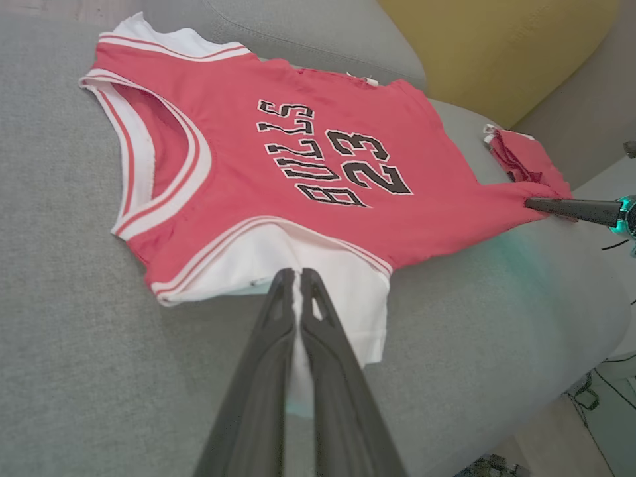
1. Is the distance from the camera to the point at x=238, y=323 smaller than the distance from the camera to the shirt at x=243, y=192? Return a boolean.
true
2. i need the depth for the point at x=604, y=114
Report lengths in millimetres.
about 826 millimetres
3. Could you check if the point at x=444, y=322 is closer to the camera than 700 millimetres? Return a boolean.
true
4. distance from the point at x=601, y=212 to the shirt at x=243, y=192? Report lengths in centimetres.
about 34.2 centimetres
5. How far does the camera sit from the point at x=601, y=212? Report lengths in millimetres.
about 326 millimetres
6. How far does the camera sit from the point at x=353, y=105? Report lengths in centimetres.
about 41.1 centimetres
